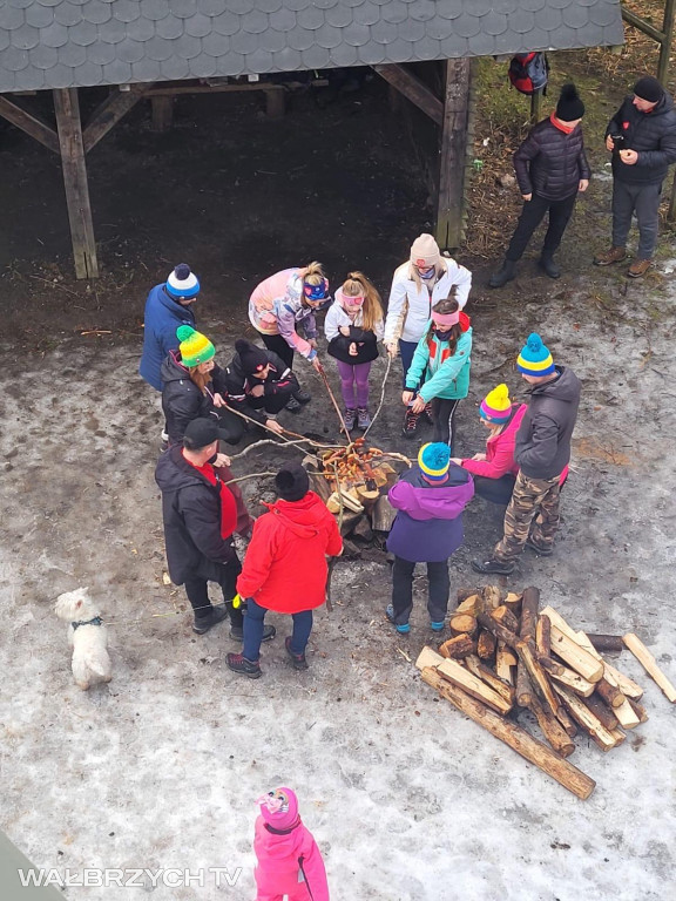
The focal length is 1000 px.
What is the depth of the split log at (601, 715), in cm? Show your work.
Edges: (589, 697), (617, 731)
True size ≈ 26.4 cm
Apparent size = √((617 − 589)² + (731 − 697)²) = 44 px
Depth = focal length × true size ÷ apparent size = 1000 × 26.4 ÷ 44 = 600.0 cm
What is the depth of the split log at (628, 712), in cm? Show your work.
Edges: (624, 696), (640, 723)
True size ≈ 19.0 cm
Apparent size = √((640 − 624)² + (723 − 696)²) = 31 px
Depth = focal length × true size ÷ apparent size = 1000 × 19.0 ÷ 31 = 612.9 cm
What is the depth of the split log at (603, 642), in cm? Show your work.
Edges: (591, 642), (624, 645)
True size ≈ 21.8 cm
Apparent size = √((624 − 591)² + (645 − 642)²) = 33 px
Depth = focal length × true size ÷ apparent size = 1000 × 21.8 ÷ 33 = 660.6 cm
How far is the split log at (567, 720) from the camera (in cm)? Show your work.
Edges: (558, 707), (577, 734)
True size ≈ 19.8 cm
Apparent size = √((577 − 558)² + (734 − 707)²) = 33 px
Depth = focal length × true size ÷ apparent size = 1000 × 19.8 ÷ 33 = 600.0 cm
